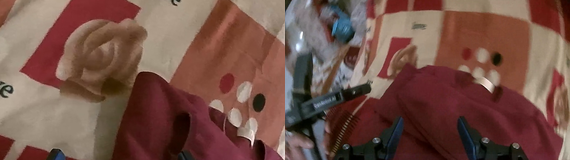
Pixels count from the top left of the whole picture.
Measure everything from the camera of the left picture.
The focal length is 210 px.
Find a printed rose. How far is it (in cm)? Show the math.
Position in the image: (102, 58)
Endpoints: (65, 42), (137, 69)
Span in the image = √((137 - 65)² + (69 - 42)²) = 77 px
Actual span ≈ 10.3 cm
Depth = focal length × actual span / span in the image = 210 × 10.3 / 77 = 28.1 cm
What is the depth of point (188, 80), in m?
0.305
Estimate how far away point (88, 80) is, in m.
0.261
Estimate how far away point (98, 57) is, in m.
0.265
